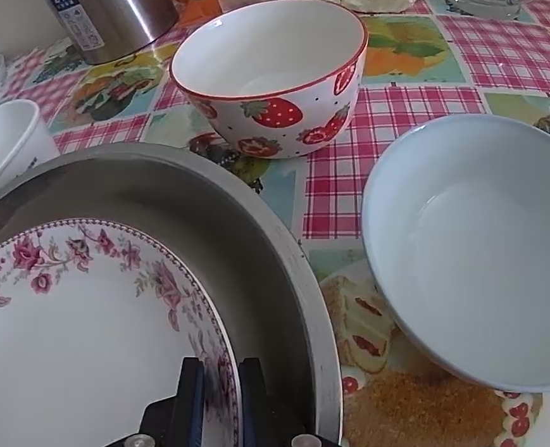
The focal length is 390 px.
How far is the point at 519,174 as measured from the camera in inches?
5.85

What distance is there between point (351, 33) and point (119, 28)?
271mm

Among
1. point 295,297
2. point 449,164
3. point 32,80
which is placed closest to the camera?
point 295,297

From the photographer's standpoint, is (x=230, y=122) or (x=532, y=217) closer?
(x=532, y=217)

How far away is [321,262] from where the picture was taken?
18.7 centimetres

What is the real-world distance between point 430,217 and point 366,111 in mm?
111

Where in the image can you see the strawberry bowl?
(269, 87)

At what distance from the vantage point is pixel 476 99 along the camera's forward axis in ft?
0.77

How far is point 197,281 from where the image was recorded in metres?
0.13

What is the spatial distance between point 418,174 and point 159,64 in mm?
282

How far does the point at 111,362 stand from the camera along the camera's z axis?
0.455 ft

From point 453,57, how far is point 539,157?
0.515 ft

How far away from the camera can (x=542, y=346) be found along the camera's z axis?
0.12 meters

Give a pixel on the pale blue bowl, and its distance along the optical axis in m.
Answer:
(500, 251), 0.147 m

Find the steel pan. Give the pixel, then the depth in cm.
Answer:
(269, 226), 12.9 cm

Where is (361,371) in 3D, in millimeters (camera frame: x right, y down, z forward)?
(38, 61, 154)

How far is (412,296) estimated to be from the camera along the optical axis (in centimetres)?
13.6

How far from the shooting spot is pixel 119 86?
33.3 centimetres

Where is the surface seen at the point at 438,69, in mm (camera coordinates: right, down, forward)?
(124, -115, 255)

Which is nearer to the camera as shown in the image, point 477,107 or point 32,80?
point 477,107
